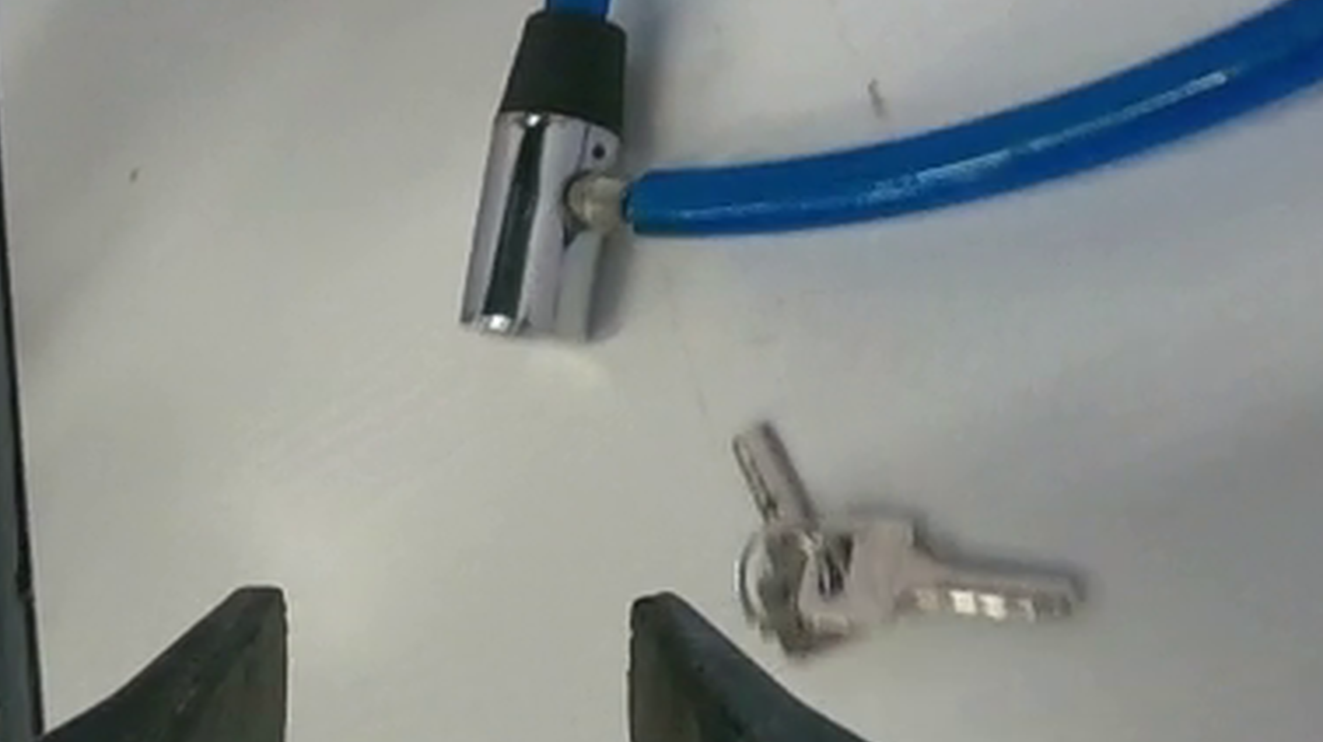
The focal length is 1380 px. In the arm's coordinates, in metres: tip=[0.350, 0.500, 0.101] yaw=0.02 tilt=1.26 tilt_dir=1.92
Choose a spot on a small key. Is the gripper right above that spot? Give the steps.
Small key: at (897, 575)
Where the gripper would land: (869, 671)
Offset right in the image ≈ 0.007 m
Offset up in the image ≈ 0.014 m
Image right, in the arm's axes = (cos(yaw), sin(yaw)) = (cos(0.02), sin(0.02)) = (1.000, 0.020)
Image up, in the arm's axes = (-sin(yaw), cos(yaw)) = (-0.020, 1.000)
Move = offset right × image right + offset up × image up = 0.007 × (1.000, 0.020) + 0.014 × (-0.020, 1.000) = (0.007, 0.014) m
New position = tip + move = (0.350, 0.500) + (0.007, 0.014) = (0.357, 0.514) m
Distance to move = √(0.007² + 0.014²) = 0.016 m
Lined up (within 0.02 m)? 0.016 < 0.02, so yes
